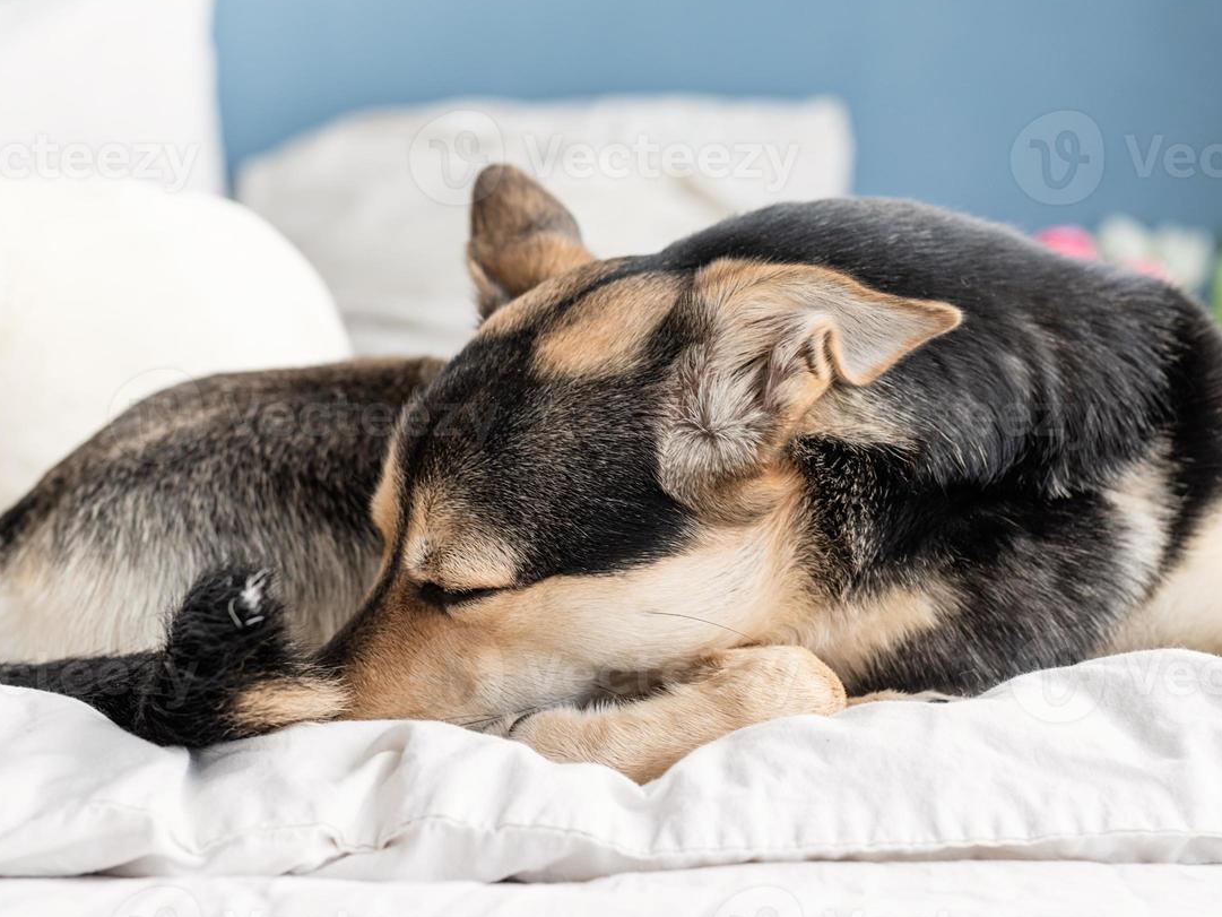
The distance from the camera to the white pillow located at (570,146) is 143 centimeters.
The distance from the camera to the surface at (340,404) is 92 centimeters.
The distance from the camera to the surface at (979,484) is 84 centimeters.
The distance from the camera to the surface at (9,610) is 88 centimeters.
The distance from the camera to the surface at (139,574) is 88 centimeters.
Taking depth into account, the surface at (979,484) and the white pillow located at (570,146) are 67 centimeters apart.
